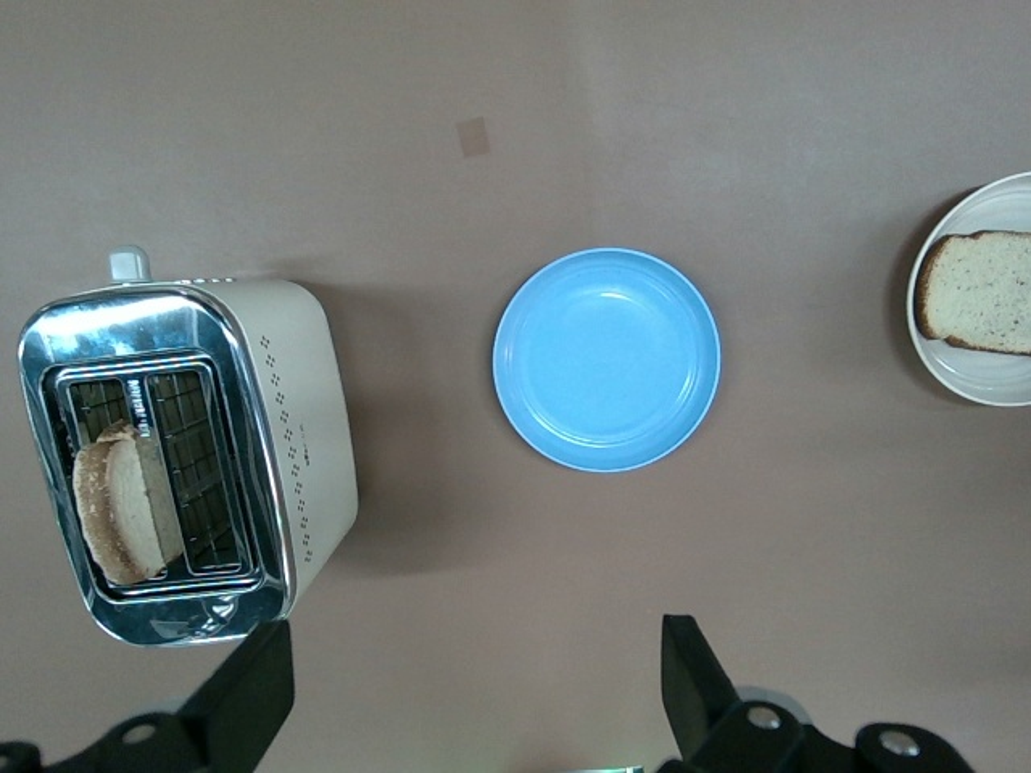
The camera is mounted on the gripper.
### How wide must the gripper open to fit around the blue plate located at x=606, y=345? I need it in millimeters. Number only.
198

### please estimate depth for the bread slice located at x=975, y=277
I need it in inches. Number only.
20.8

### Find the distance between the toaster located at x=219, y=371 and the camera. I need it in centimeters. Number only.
39.5

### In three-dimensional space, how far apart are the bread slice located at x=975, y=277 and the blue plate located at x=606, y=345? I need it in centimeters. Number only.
31.9

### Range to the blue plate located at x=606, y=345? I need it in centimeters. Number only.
55.7

